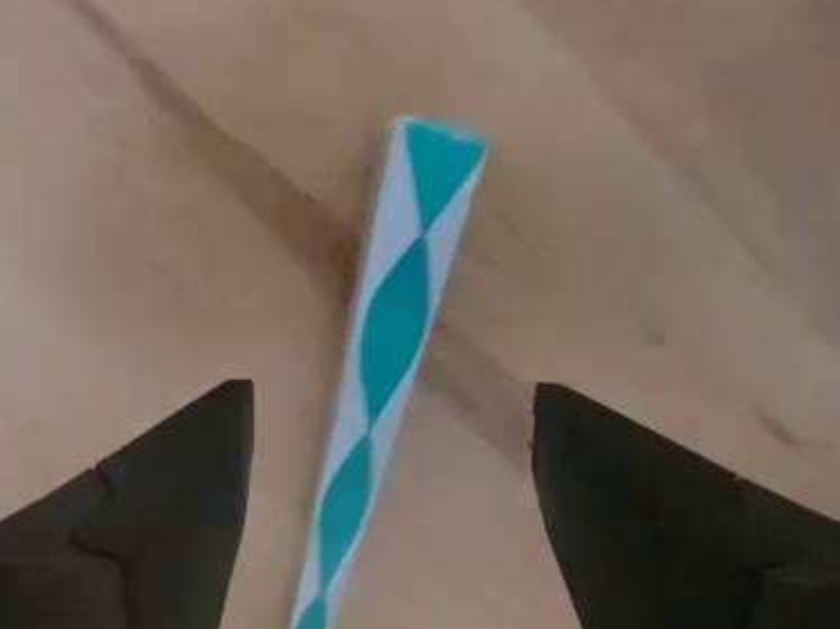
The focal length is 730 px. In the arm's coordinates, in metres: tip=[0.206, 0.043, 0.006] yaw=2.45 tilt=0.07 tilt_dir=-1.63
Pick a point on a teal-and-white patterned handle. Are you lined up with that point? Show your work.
Teal-and-white patterned handle: at (387, 338)
Spot straight below the gripper: (403, 380)
Error right in the picture ≈ -0.002 m
Error up in the picture ≈ 0.007 m
Picture right, in the arm's axes = (cos(yaw), sin(yaw)) = (cos(2.45), sin(2.45)) = (-0.770, 0.638)
Picture up, in the arm's axes = (-sin(yaw), cos(yaw)) = (-0.638, -0.770)
Move = error right * picture right + error up * picture up = -0.002 * (-0.770, 0.638) + 0.007 * (-0.638, -0.770) = (-0.003, -0.007) m
New position = tip + move = (0.206, 0.043) + (-0.003, -0.007) = (0.203, 0.036) m
Length of the move = sqrt((-0.003)^2 + (-0.007)^2) = 0.008 m
Lined up (within 0.02 m)? 0.008 < 0.02, so yes
